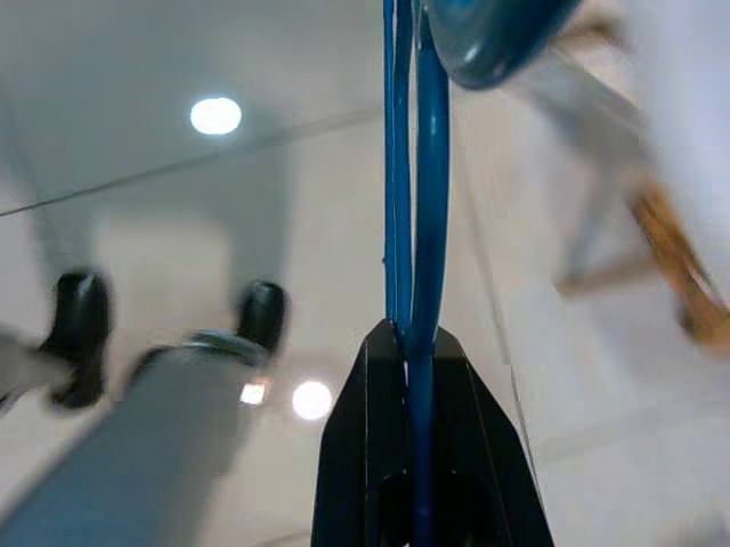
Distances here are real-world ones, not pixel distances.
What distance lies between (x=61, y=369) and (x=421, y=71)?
60.4cm

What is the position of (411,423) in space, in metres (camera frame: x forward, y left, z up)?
(0.075, -0.008, -0.025)

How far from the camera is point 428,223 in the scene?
2.69 inches

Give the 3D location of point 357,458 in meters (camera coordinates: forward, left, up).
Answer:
(0.069, 0.001, -0.029)

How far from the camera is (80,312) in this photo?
1.806 feet

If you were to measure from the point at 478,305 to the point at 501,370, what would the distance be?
10.9cm

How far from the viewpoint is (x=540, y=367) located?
2.309 feet

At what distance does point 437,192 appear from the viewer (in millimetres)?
67

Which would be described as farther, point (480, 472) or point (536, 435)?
point (536, 435)

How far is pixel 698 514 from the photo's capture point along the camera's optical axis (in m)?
0.809

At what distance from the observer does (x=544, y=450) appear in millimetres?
727

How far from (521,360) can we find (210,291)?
0.472m

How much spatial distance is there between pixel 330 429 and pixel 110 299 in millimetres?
617

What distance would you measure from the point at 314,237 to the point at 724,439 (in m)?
0.797

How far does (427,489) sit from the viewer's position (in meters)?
0.070

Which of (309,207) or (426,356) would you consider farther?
(309,207)

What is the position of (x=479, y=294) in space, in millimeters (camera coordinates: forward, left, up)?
(680, -170, -38)

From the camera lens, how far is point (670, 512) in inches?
31.48

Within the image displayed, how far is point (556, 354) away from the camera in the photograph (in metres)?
0.705
